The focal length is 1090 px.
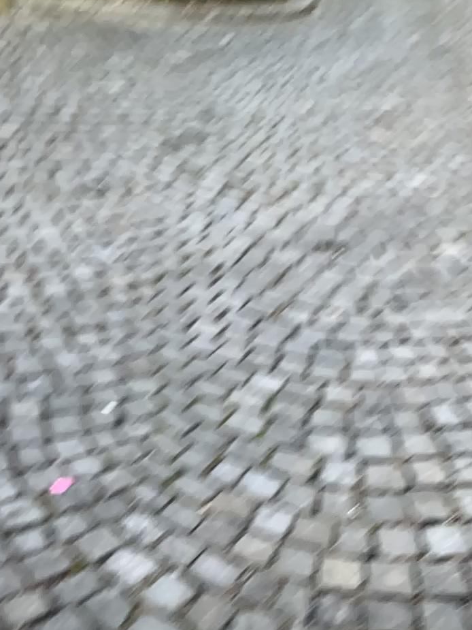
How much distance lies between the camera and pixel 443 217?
11.7 feet

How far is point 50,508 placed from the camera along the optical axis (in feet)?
7.33

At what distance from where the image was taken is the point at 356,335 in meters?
2.86

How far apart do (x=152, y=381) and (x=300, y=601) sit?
0.76m

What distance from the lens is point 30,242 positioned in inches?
126

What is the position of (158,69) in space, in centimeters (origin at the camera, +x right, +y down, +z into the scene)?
(-33, -104, 455)

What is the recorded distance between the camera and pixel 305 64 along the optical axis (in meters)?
4.83

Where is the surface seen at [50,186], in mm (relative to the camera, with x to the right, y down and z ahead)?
(-606, -418, 3532)

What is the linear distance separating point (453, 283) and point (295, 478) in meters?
1.03

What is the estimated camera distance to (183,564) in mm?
2119

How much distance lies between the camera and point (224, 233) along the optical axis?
3354 millimetres

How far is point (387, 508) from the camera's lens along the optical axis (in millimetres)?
2278

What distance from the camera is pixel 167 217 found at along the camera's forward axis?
342 centimetres

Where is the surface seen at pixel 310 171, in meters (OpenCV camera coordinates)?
(0.27, -0.51, 3.84)
